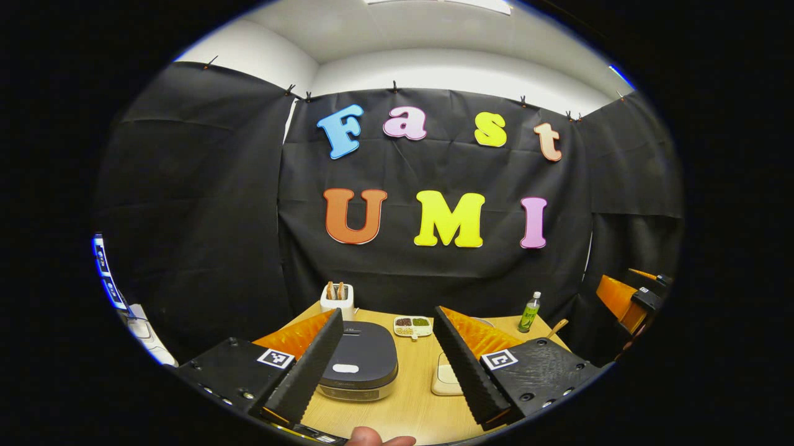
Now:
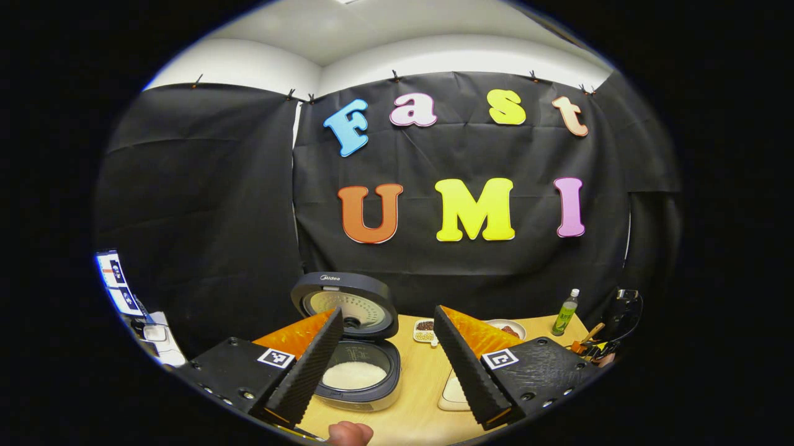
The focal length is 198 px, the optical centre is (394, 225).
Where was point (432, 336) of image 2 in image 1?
[412, 331]
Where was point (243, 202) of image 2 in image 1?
[230, 194]
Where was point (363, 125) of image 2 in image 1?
[356, 131]
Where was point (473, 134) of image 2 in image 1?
[456, 152]
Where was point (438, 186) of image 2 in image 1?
[419, 195]
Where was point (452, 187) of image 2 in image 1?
[431, 198]
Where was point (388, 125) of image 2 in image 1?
[380, 134]
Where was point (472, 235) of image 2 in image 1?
[446, 242]
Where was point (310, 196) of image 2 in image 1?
[295, 194]
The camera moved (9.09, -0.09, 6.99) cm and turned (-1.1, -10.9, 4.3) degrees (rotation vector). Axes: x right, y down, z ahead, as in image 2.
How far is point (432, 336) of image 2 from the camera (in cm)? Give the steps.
In image 1: (412, 331)
Lens distortion: too large to triangulate
Depth by eye ~ 58.6 cm
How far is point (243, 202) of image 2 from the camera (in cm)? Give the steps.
In image 1: (230, 194)
Lens distortion: too large to triangulate
Depth by eye ~ 75.4 cm
